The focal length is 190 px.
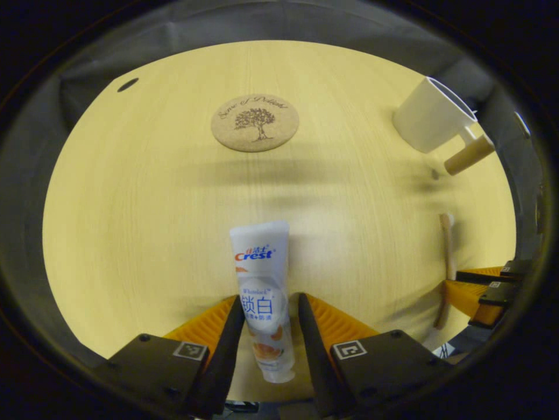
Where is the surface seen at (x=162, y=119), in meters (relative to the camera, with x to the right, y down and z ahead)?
(-0.155, -0.139, 0.186)

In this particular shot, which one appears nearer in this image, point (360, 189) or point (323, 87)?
point (360, 189)

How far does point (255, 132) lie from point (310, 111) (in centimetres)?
7.7

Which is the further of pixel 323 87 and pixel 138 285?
pixel 323 87

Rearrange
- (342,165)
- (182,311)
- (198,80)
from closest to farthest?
1. (182,311)
2. (342,165)
3. (198,80)

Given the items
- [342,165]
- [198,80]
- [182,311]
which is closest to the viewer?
[182,311]

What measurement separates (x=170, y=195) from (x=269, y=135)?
12.3 cm

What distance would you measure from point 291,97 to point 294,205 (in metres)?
0.166

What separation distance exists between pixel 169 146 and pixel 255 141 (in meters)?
0.101

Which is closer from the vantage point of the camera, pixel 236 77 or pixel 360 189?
pixel 360 189

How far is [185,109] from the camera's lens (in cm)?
19.1

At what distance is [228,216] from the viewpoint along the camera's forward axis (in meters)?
0.160

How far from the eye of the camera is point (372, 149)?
0.612 ft

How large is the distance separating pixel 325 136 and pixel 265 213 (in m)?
0.117

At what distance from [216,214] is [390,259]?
17.5 centimetres

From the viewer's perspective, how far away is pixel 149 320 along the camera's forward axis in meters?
0.127

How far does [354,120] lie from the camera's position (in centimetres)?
19.7

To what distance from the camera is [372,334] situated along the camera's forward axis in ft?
0.254

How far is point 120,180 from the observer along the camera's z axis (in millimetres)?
162

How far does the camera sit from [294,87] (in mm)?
208

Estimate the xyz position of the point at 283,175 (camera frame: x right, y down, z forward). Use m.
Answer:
(0.004, -0.037, 0.172)

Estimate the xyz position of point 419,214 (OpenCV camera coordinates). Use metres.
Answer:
(0.162, 0.004, 0.171)

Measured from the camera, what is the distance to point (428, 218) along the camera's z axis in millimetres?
171
